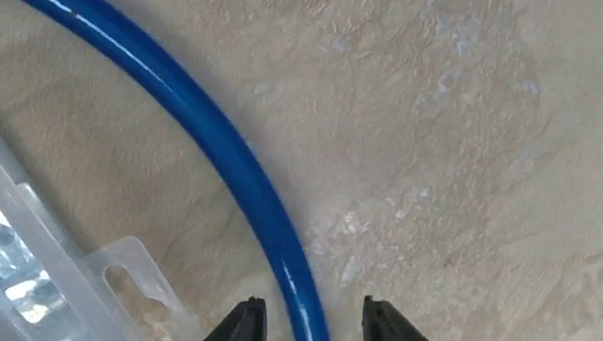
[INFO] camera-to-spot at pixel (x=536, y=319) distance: 8.4 in
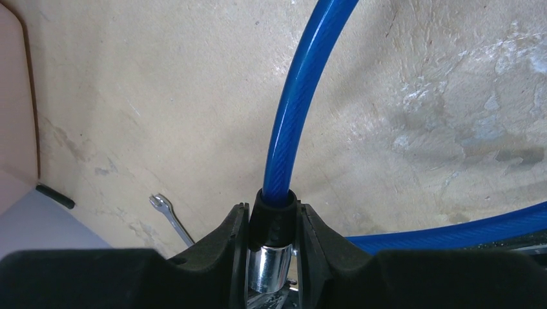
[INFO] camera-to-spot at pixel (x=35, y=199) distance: 23.1 in
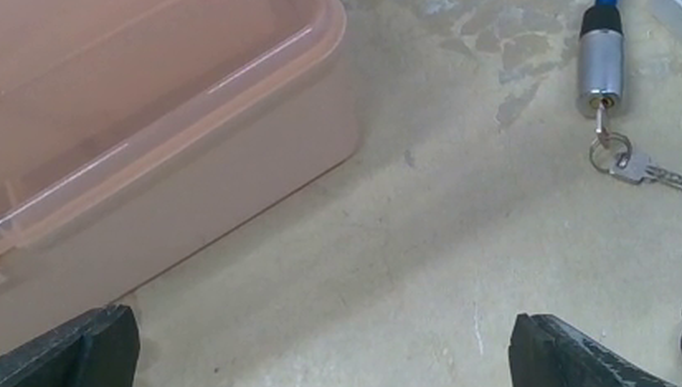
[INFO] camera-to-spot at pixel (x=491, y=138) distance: 15.2 in
